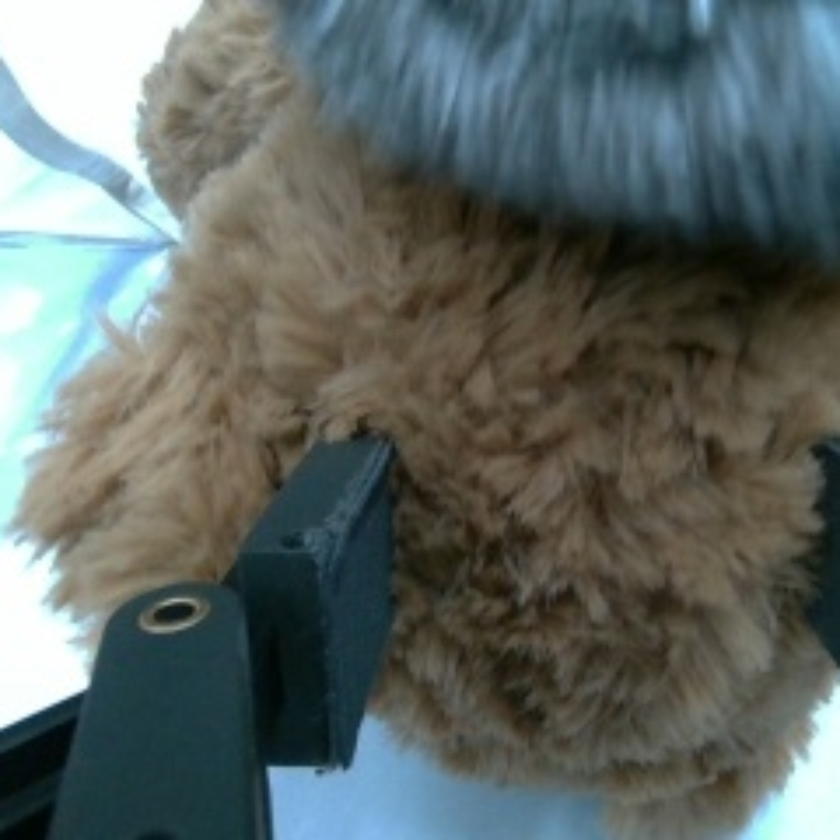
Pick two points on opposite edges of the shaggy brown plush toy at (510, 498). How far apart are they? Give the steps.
True size ≈ 6.4 cm
Edge pixels: (420, 746), (606, 237)
Size in the image = √((606 − 420)² + (746 − 237)²) = 542 px
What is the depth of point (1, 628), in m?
0.193
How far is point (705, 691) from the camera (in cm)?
8.6
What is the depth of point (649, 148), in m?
0.071
